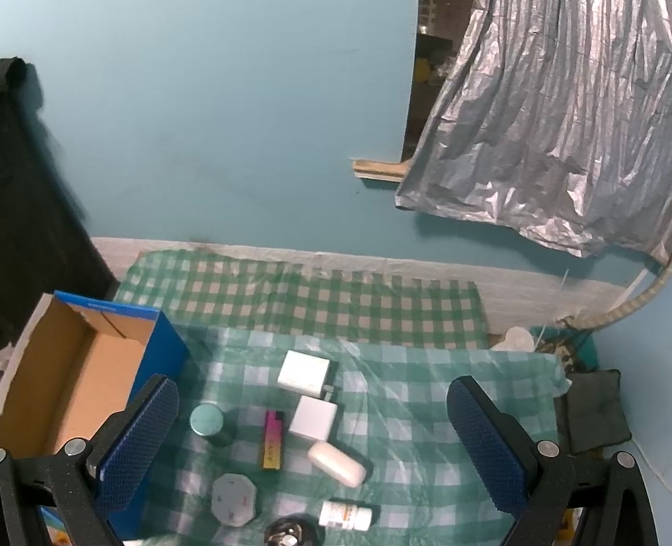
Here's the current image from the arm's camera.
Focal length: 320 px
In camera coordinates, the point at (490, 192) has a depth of 67 centimeters.
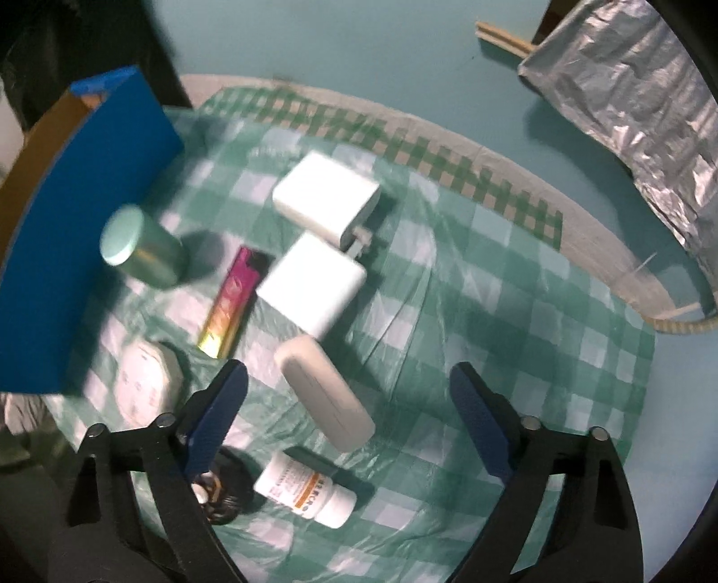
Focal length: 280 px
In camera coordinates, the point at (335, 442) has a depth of 13 centimeters.
